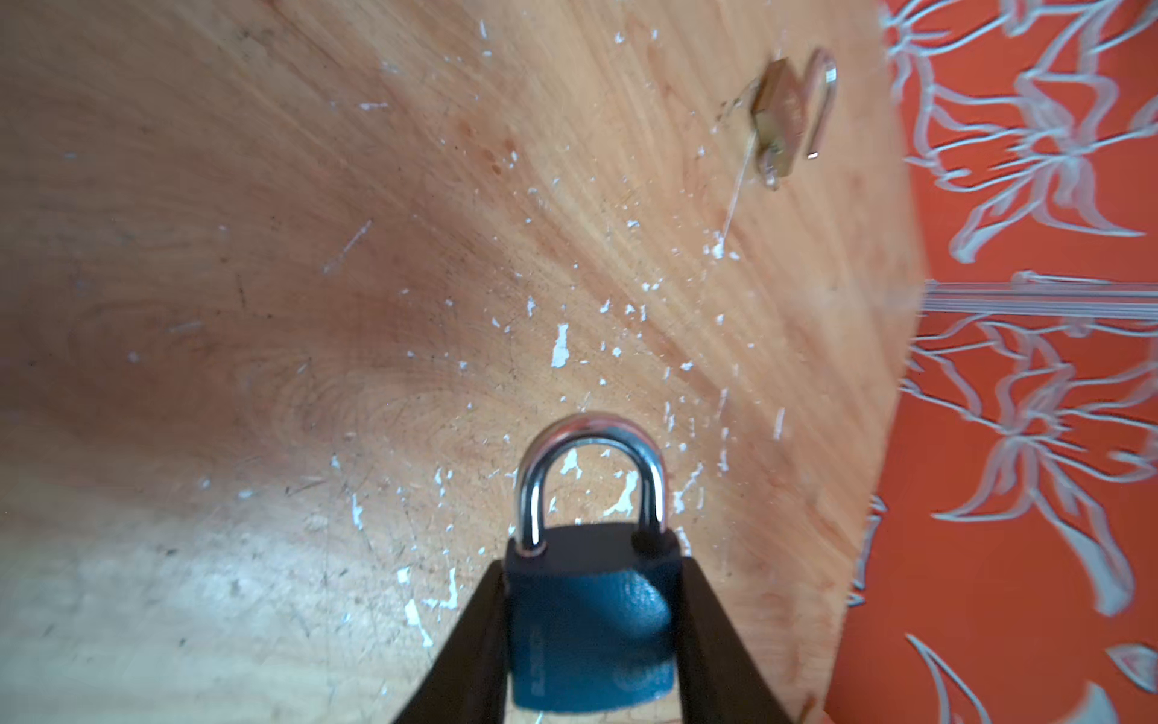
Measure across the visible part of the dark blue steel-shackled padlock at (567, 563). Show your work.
True span ≈ 3.5 cm
Edge pixels: (504, 567), (680, 557)
Apparent span = sqrt((680 - 504)^2 + (567 - 557)^2) = 176 px
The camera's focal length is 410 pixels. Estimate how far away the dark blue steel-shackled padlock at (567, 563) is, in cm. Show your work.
Depth = focal length * true span / apparent span = 410 * 3.5 / 176 = 8.2 cm
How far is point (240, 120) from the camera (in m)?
0.112
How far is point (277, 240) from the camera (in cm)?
12.0
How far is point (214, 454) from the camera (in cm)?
11.5
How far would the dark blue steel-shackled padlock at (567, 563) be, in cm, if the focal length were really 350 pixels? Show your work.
Depth = focal length * true span / apparent span = 350 * 3.5 / 176 = 7.0 cm
